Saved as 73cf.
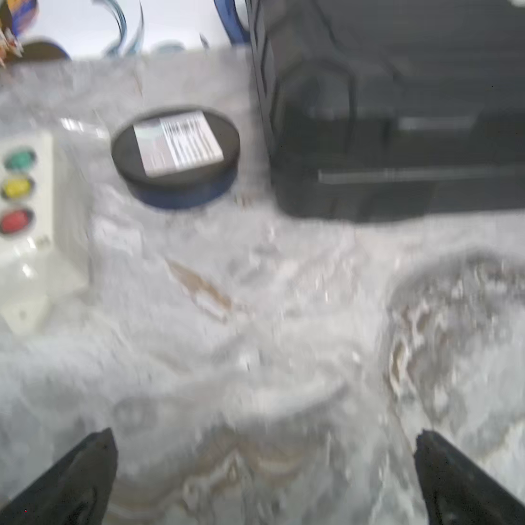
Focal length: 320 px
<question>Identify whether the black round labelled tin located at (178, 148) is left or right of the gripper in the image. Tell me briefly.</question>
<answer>From what I can see, left.</answer>
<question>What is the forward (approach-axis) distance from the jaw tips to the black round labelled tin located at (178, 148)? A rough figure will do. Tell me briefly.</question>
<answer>152 millimetres ahead.</answer>
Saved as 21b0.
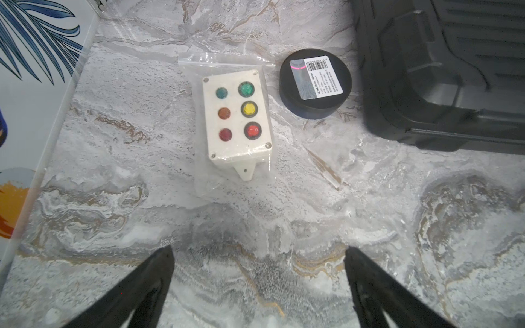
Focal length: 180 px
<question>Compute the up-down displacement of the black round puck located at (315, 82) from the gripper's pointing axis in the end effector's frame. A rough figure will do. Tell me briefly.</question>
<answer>It's 63 millimetres up.</answer>
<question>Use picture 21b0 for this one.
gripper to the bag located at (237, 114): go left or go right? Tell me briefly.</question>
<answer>Left, no doubt.</answer>
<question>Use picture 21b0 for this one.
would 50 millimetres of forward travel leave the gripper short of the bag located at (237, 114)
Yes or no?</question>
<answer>Yes</answer>
